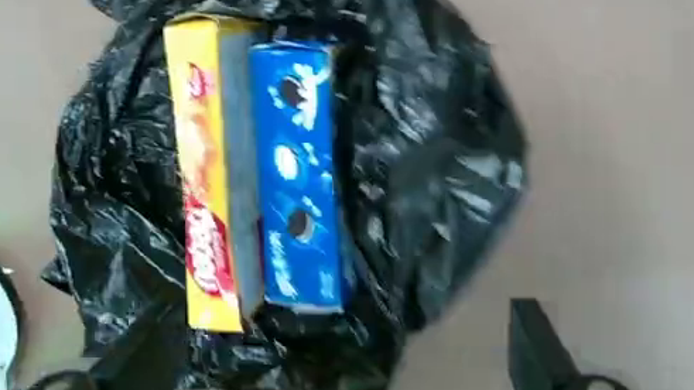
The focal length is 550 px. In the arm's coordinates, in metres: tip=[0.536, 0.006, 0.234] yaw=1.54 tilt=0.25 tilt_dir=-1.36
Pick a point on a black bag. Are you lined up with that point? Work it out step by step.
Black bag: at (428, 149)
Going straight down, the gripper lands at: (432, 177)
Error right in the picture ≈ 0.000 m
Error up in the picture ≈ 0.016 m
Picture right, in the arm's axes = (cos(yaw), sin(yaw)) = (cos(1.54), sin(1.54)) = (0.031, 1.000)
Picture up, in the arm's axes = (-sin(yaw), cos(yaw)) = (-1.000, 0.031)
Move = error right × picture right + error up × picture up = 0.000 × (0.031, 1.000) + 0.016 × (-1.000, 0.031) = (-0.016, 0.000) m
Target = tip + move = (0.536, 0.006) + (-0.016, 0.000) = (0.520, 0.006) m
Length of the move = √((-0.016)² + 0.000²) = 0.016 m
Lined up (within 0.02 m)? 0.016 < 0.02, so yes
